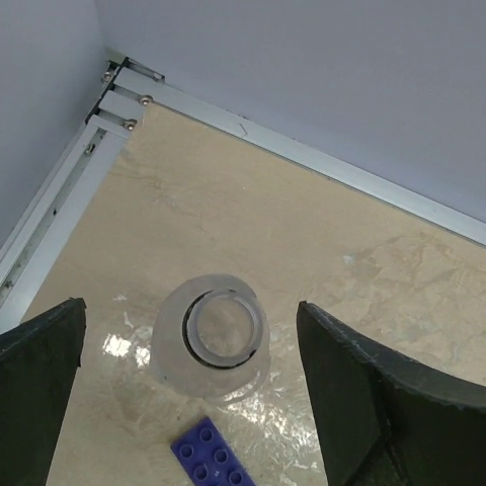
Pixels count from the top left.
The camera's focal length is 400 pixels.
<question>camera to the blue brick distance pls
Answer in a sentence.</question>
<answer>The distance from the camera to the blue brick is 256 millimeters.</answer>
